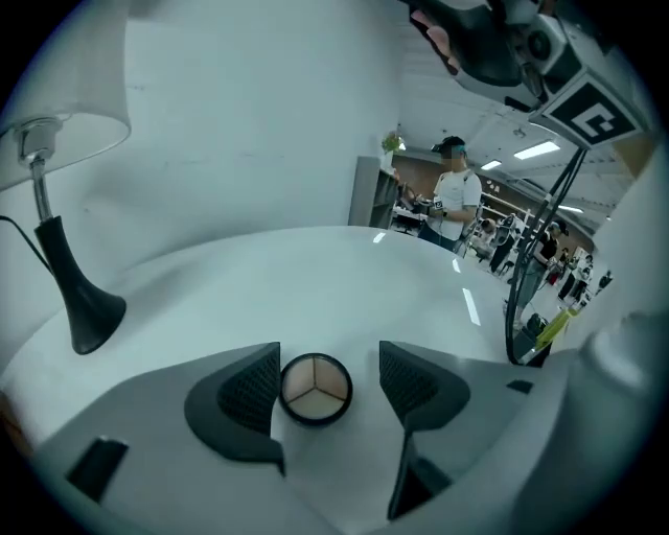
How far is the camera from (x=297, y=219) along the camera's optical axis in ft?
1.84

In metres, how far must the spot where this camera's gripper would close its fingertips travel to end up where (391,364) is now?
0.04

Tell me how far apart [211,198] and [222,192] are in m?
0.03

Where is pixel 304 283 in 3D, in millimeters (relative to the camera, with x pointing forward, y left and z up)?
(165, 33, -17)

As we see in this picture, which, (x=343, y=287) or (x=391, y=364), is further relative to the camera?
(x=343, y=287)

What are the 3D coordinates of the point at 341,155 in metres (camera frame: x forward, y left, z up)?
(0.659, -0.028, 0.538)

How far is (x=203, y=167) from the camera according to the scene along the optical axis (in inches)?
9.07

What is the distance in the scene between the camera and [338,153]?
24.82 inches

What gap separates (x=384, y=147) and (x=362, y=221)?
60.4 centimetres

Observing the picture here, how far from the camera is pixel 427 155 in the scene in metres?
3.70

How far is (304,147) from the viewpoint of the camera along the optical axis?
0.45 meters

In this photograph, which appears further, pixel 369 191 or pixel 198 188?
pixel 369 191

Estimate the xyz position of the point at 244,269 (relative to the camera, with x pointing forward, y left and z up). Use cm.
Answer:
(17.2, 10.8, -0.1)

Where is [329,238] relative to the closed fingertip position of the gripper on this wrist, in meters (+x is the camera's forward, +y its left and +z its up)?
(0.242, 0.021, 0.119)

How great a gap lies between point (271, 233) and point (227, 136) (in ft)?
0.80

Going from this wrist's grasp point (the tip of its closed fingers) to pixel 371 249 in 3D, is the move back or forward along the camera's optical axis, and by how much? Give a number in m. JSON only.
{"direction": "forward", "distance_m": 0.167}

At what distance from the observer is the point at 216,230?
0.31 metres

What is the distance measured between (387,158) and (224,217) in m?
1.34

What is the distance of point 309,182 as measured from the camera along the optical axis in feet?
1.79

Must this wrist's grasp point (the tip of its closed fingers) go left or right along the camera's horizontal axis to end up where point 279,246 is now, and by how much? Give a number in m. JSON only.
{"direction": "left", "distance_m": 0.116}

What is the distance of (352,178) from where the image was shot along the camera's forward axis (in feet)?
2.81

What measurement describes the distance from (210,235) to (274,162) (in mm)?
262

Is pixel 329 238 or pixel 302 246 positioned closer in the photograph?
pixel 302 246

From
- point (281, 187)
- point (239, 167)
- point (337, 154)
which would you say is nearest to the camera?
point (239, 167)

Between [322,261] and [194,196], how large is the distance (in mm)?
293

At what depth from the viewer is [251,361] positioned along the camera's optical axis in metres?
0.06

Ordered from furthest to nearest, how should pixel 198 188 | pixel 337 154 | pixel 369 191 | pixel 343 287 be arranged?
pixel 369 191 > pixel 337 154 > pixel 198 188 > pixel 343 287
